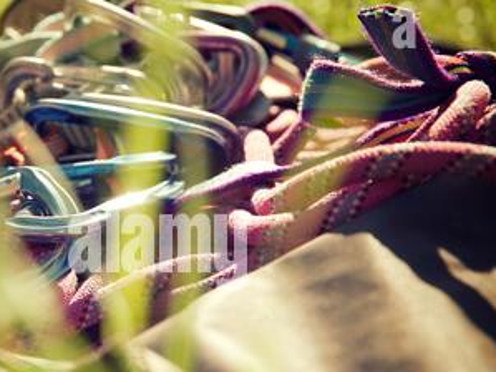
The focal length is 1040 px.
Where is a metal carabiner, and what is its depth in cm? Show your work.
Location: (145, 122)
Opposite edges: (25, 110), (236, 145)
Apparent size = √((236 − 25)² + (145 − 110)²) = 214 px
Real size ≈ 9.3 cm
Distance = focal length × real size ÷ apparent size = 1040 × 9.3 ÷ 214 = 45.2 cm
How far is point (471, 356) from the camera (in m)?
0.314
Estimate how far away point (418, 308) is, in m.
0.326
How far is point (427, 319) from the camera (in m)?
0.323
